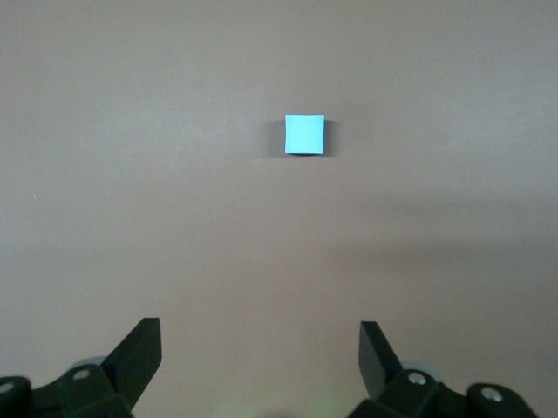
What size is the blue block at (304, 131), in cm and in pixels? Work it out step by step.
Actual size ≈ 5.9 cm
Edge pixels: (304, 115), (304, 153)
Apparent size = 153 - 115 = 38 px
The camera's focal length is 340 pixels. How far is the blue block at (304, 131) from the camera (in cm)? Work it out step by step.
Distance = focal length × actual size / apparent size = 340 × 5.9 / 38 = 52.8 cm
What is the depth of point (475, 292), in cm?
61.1
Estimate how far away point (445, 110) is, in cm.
57.0
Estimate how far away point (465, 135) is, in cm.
57.4
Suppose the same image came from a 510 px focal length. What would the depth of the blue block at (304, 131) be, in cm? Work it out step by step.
Distance = focal length × actual size / apparent size = 510 × 5.9 / 38 = 79.2 cm
